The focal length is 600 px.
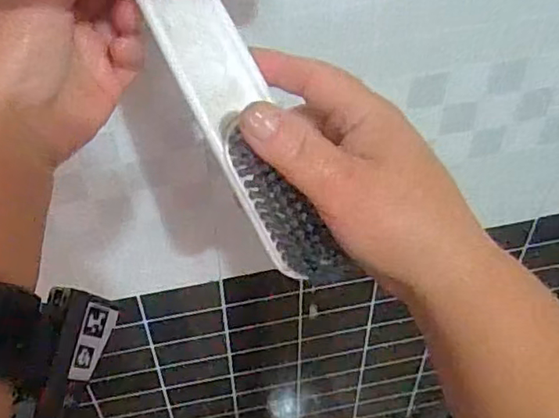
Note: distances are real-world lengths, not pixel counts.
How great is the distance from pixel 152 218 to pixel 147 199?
0.021 metres

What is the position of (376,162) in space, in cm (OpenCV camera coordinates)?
(3.8, -1.9, 25.0)

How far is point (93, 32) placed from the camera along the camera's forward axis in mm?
295

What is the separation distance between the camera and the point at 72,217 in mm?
453

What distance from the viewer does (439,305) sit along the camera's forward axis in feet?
0.827

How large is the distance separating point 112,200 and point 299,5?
19.8 centimetres

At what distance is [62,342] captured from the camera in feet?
0.846

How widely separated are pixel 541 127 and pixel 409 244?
0.318 meters

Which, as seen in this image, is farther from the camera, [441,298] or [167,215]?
[167,215]

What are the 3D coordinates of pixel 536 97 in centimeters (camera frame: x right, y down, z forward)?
(19.6, -8.6, 49.0)

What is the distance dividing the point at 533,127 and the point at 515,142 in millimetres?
17

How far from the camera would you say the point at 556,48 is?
0.459 meters

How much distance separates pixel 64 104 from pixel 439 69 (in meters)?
0.280

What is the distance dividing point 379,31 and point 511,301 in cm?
21.9

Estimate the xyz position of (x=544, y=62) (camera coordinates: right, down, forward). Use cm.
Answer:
(19.1, -10.7, 46.4)

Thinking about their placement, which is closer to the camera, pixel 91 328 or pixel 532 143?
pixel 91 328

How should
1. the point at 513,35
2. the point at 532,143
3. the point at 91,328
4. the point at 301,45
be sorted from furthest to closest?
the point at 532,143
the point at 513,35
the point at 301,45
the point at 91,328

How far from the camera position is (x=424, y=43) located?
0.424 metres

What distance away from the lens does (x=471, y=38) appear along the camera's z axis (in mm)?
433

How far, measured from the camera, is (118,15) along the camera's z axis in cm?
28.5

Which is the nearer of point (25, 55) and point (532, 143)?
point (25, 55)

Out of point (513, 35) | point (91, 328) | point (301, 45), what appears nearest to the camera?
point (91, 328)

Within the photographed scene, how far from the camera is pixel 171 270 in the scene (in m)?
0.516
